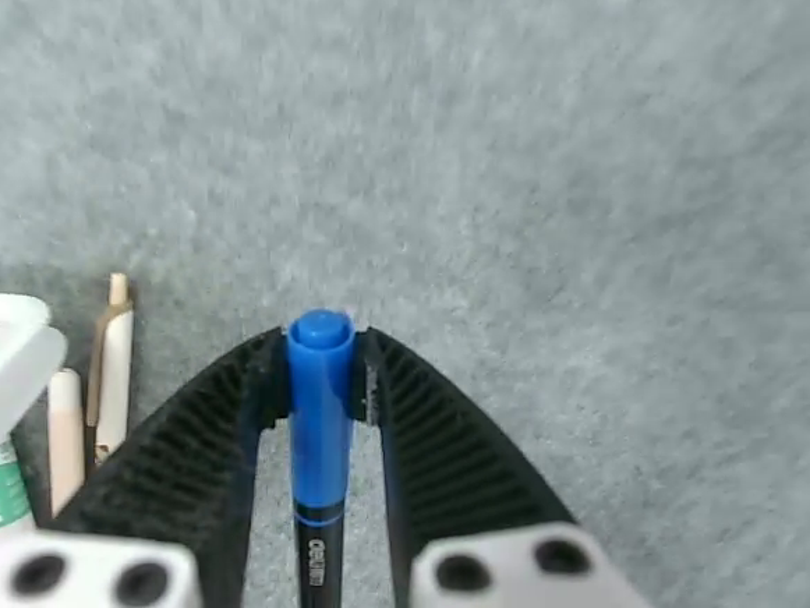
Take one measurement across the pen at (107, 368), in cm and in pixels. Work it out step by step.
Actual size ≈ 1.5 cm
Edge pixels: (90, 368), (129, 370)
Size in pixels = √((129 - 90)² + (370 - 368)²) = 39 px
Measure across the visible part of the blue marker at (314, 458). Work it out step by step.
Actual size ≈ 1.2 cm
Edge pixels: (291, 458), (347, 459)
Size in pixels = √((347 - 291)² + (459 - 458)²) = 56 px
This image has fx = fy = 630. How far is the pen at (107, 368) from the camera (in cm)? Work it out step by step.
Distance = focal length × actual size / size in pixels = 630 × 1.5 / 39 = 24.2 cm
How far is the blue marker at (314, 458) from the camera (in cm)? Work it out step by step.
Distance = focal length × actual size / size in pixels = 630 × 1.2 / 56 = 13.5 cm
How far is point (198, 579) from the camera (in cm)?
7.6
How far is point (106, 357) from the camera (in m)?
0.245
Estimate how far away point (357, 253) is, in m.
0.248
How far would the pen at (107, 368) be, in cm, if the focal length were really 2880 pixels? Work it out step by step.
Distance = focal length × actual size / size in pixels = 2880 × 1.5 / 39 = 110.8 cm
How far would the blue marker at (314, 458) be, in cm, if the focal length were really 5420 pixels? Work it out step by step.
Distance = focal length × actual size / size in pixels = 5420 × 1.2 / 56 = 116.1 cm
